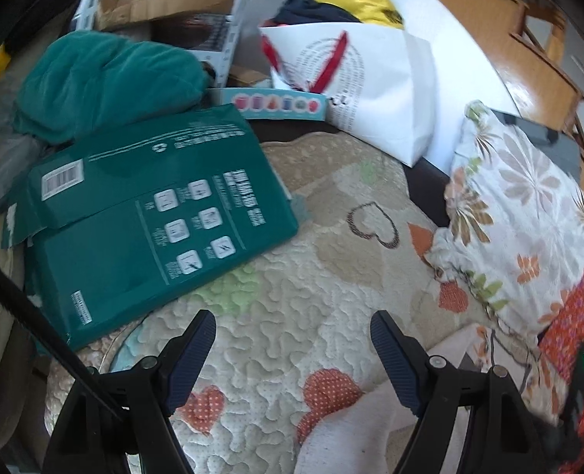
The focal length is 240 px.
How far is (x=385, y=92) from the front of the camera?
0.41m

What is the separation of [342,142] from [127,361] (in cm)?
53.0

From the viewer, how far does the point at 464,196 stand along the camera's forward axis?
409 mm

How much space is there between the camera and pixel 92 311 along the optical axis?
0.15 m

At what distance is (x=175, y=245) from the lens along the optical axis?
0.22 metres

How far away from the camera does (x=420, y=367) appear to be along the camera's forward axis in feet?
0.22

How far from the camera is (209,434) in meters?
0.14

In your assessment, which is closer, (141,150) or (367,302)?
(141,150)

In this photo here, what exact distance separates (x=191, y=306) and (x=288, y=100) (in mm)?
368

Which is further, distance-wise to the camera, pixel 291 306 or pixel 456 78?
pixel 456 78

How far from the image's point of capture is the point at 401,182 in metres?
0.57

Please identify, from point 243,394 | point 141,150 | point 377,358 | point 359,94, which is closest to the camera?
point 243,394

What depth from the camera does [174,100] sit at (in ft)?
0.90

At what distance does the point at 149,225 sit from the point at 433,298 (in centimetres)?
42.0

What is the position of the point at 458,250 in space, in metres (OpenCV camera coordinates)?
(0.333, 0.024, 0.394)

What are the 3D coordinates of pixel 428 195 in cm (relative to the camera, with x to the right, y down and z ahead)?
(34.3, -10.9, 52.4)

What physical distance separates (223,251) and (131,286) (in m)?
0.10

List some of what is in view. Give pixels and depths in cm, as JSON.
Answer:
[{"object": "green box", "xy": [153, 229], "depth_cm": 20.7}, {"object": "quilted bedspread", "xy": [257, 299], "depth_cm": 25.2}]
